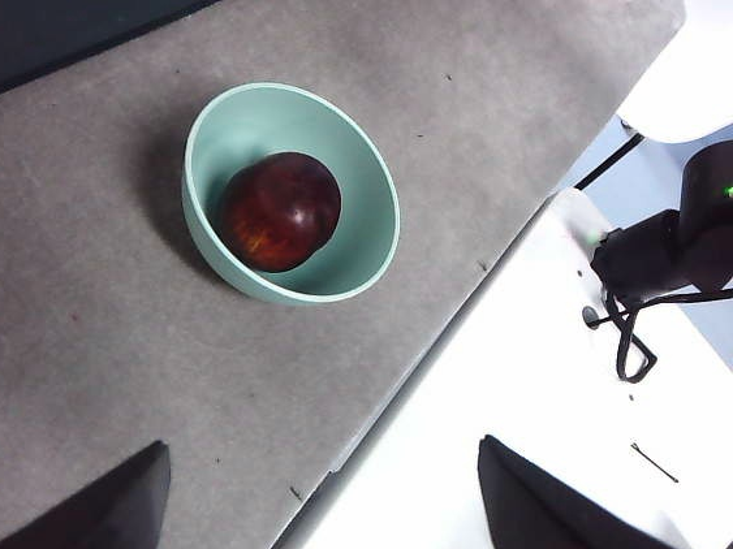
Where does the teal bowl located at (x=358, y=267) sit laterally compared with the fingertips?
1.7 cm right
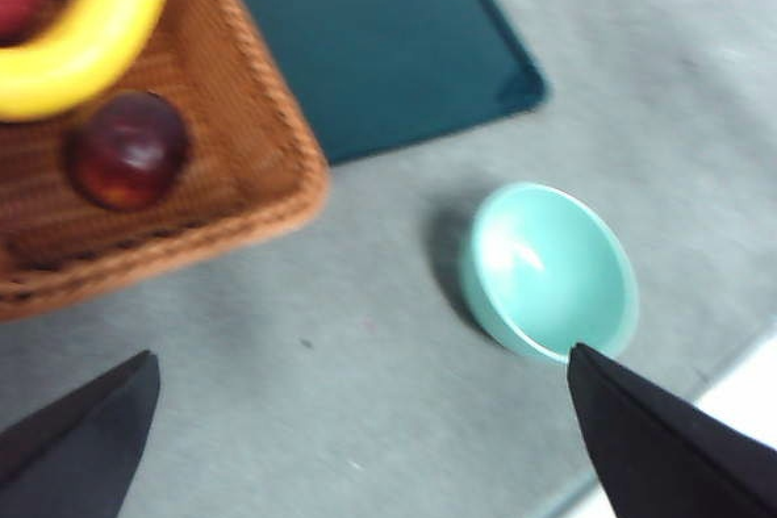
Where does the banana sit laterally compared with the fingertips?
16.2 cm left
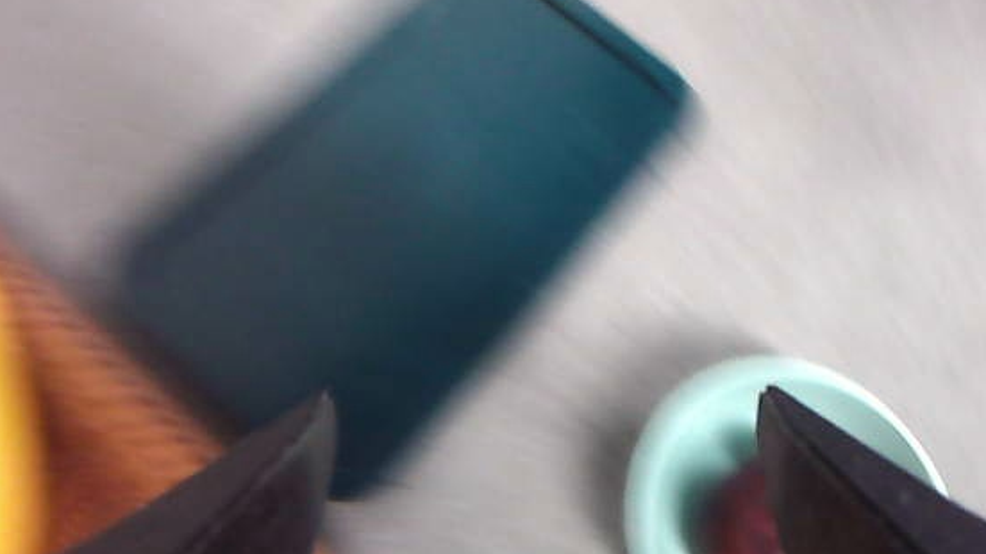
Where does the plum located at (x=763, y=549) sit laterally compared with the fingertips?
7.6 cm right
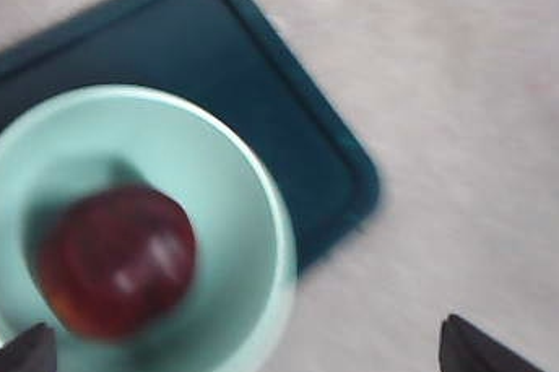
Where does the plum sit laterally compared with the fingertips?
5.3 cm left
